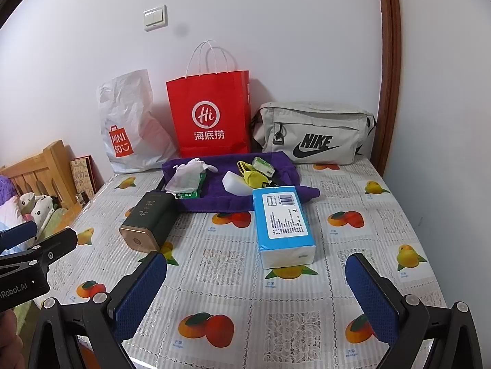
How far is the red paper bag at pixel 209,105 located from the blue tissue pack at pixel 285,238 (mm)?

434 millimeters.

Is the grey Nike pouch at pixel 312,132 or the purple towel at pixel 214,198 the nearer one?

The purple towel.

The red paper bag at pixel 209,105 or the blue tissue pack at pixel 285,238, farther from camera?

The red paper bag.

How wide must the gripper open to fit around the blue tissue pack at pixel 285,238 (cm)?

8.5 centimeters.

